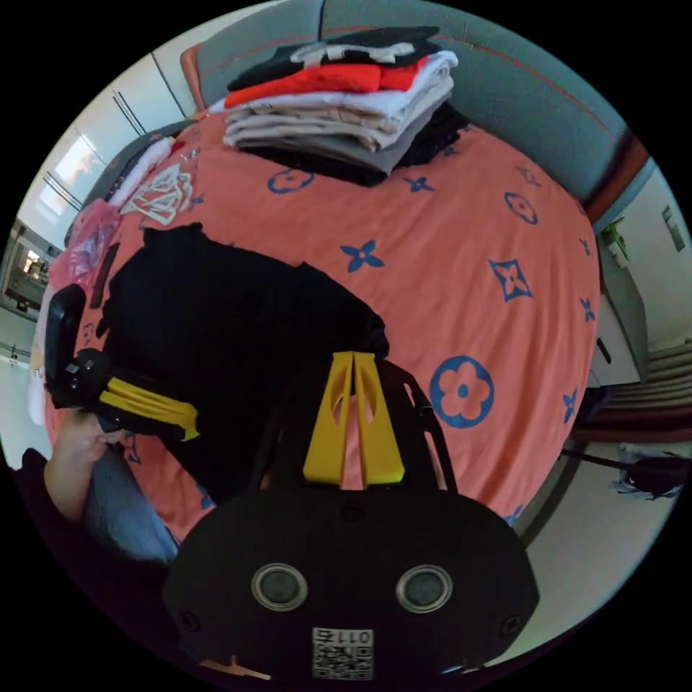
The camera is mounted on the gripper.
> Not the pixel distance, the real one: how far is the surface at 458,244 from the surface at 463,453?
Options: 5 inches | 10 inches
10 inches
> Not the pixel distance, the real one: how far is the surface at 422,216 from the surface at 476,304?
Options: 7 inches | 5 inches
5 inches
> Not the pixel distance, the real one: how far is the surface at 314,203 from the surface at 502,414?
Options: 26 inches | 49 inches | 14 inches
14 inches
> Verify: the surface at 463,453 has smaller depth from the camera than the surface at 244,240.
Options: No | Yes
Yes
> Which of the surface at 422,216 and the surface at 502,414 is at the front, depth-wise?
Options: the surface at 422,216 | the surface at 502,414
the surface at 502,414
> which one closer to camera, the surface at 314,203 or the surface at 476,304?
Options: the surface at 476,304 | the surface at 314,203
the surface at 476,304
